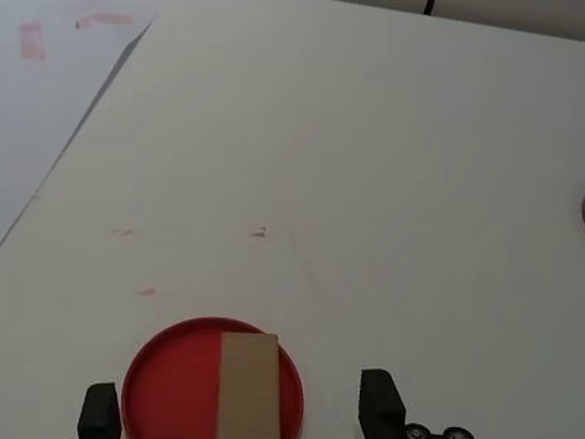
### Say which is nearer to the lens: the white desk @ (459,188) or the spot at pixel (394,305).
the spot at pixel (394,305)

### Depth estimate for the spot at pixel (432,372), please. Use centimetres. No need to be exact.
around 23 cm

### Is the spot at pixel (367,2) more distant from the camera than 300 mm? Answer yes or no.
yes

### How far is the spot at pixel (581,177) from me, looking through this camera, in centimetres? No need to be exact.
around 31 cm

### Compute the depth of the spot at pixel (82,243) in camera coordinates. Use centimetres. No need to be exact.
around 24 cm

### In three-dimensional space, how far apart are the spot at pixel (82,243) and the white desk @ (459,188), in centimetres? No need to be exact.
around 18 cm

